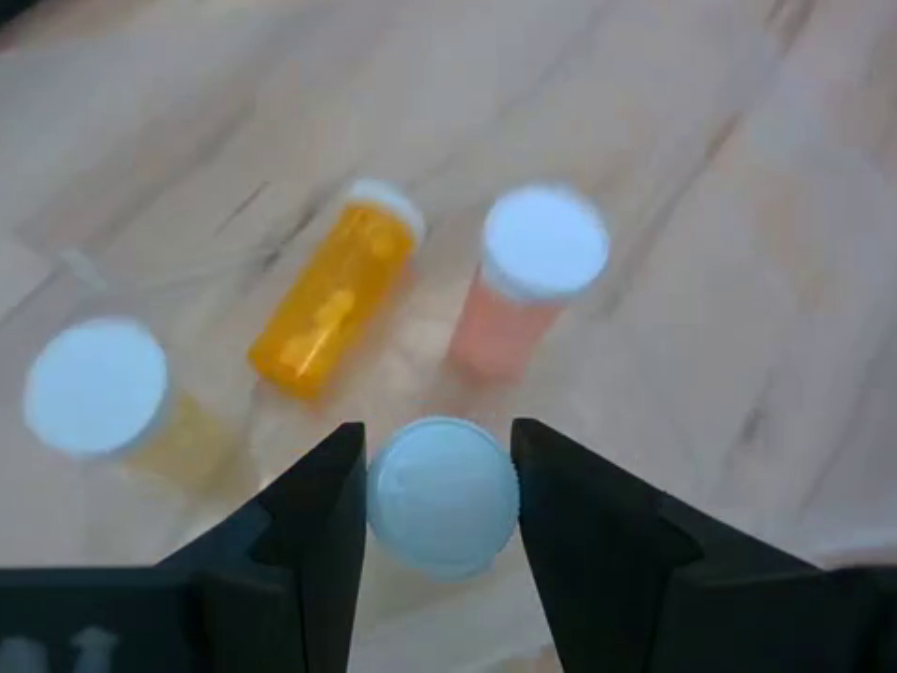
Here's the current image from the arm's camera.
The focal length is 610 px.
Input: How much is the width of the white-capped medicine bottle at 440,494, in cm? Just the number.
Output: 2.6
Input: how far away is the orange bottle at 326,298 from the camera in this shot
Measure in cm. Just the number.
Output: 17.0
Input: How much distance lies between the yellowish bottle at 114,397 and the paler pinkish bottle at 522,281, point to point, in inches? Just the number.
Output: 3.3
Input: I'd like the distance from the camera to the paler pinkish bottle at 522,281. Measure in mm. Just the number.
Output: 126
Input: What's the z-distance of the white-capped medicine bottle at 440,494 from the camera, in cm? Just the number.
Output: 10.3
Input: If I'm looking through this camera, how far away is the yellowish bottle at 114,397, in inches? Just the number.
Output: 4.4
